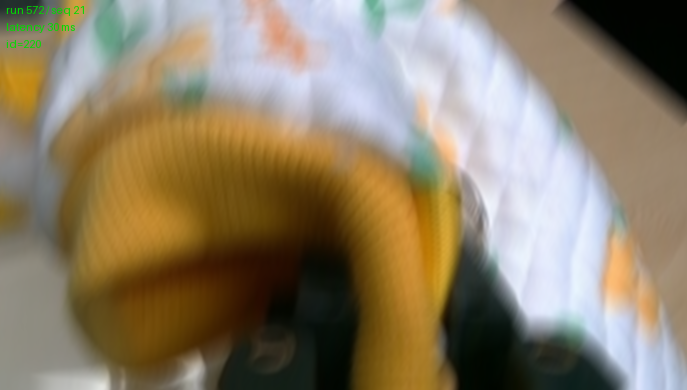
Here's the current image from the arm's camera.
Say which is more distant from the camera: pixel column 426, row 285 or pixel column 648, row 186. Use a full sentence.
Checking pixel column 426, row 285 against pixel column 648, row 186, the farther from the camera turns out to be pixel column 648, row 186.

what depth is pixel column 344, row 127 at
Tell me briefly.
The depth of pixel column 344, row 127 is 7.9 cm.

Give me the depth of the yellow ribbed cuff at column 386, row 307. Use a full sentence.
The distance from the camera to the yellow ribbed cuff at column 386, row 307 is 7.4 cm.

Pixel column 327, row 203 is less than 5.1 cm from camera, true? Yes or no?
no

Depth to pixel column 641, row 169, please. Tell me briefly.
Pixel column 641, row 169 sits 44.4 cm from the camera.

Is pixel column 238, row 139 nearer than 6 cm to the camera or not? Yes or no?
no

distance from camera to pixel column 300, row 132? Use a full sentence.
From the viewpoint of this photo, pixel column 300, row 132 is 8.0 cm away.

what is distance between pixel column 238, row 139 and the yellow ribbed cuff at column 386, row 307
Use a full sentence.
The Euclidean distance from pixel column 238, row 139 to the yellow ribbed cuff at column 386, row 307 measures 3.2 cm.

